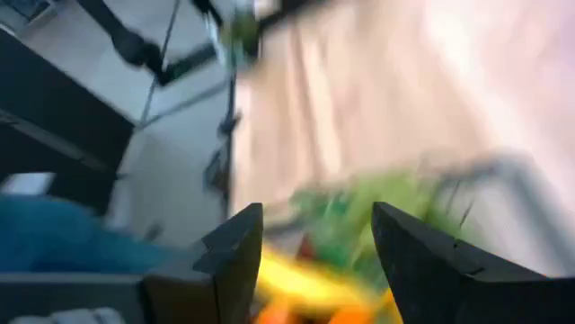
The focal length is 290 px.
Which one is closer up, the spot at (386, 58) or the spot at (178, 141)? Tell me briefly.
Answer: The spot at (386, 58), by the look of it.
what depth is the spot at (55, 120) at
Use meters. Round it. Tell me briefly.
Answer: 2.0 m.
What's the distance from my viewpoint to the spot at (113, 114) in meters? Round it. Tell me briefly.
Answer: It's about 2.5 m away.
How far does the camera sit from the spot at (437, 191) in meters? Round it. Tell me briefly.
Answer: About 0.4 m.
Which is closest to the camera between the spot at (154, 121) and the spot at (56, 141)? Tell me briefly.
Answer: The spot at (56, 141).
